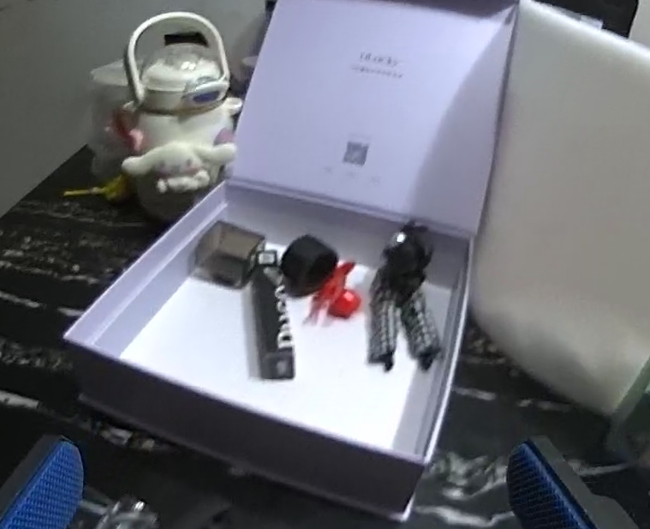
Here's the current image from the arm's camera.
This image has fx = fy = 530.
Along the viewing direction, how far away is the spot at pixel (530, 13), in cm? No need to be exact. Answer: Around 34 centimetres
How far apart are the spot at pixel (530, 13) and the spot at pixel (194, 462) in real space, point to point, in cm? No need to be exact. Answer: Around 38 centimetres
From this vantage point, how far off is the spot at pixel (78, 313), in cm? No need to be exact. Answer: Around 39 centimetres
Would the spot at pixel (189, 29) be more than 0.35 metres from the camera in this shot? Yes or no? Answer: Yes
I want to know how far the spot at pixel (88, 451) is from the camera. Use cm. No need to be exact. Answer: Around 29 centimetres
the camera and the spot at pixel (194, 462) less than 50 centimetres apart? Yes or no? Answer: Yes
